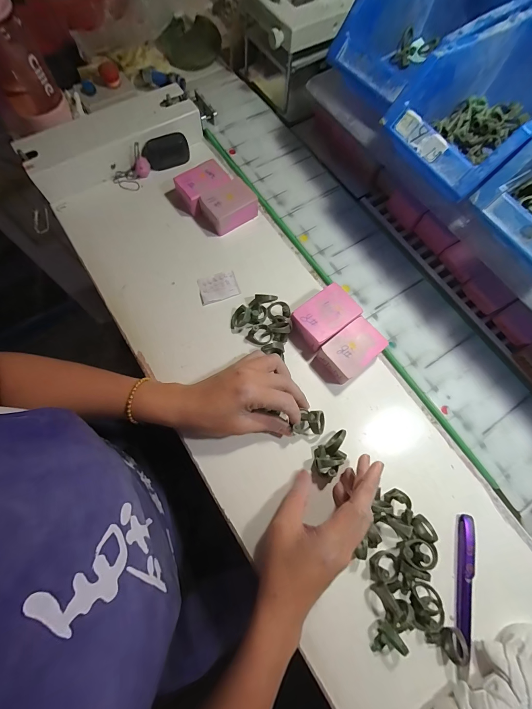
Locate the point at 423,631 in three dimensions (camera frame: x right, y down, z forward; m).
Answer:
(0.154, 0.272, 0.296)

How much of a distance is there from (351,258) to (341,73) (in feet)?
0.70

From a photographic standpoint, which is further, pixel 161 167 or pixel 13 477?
pixel 161 167

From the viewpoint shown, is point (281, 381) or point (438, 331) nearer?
point (281, 381)

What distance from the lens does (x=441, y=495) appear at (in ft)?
1.09

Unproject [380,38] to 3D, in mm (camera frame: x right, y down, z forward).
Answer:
(141, -389, 372)

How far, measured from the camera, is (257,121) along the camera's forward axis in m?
0.50

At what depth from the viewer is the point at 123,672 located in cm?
19.8

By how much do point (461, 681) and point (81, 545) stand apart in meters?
0.35

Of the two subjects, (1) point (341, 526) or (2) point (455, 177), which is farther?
(2) point (455, 177)

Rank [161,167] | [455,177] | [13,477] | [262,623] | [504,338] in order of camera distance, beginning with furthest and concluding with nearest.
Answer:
1. [161,167]
2. [504,338]
3. [455,177]
4. [262,623]
5. [13,477]

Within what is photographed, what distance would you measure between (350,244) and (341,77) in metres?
0.19

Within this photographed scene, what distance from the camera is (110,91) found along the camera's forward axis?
0.49 metres

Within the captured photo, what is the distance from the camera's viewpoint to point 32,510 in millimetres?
199

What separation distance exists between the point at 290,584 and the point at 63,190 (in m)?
0.57

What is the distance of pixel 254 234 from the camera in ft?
1.50

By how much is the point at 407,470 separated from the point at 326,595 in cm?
15.3

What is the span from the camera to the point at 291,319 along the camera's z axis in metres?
0.37

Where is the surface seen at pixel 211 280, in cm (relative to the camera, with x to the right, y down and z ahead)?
(-7.3, -9.9, 40.4)

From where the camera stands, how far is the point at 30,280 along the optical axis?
1.31 m

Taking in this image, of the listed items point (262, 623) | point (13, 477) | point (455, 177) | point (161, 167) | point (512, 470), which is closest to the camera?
point (13, 477)

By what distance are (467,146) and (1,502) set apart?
533 millimetres

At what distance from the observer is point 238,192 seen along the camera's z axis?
1.356 ft
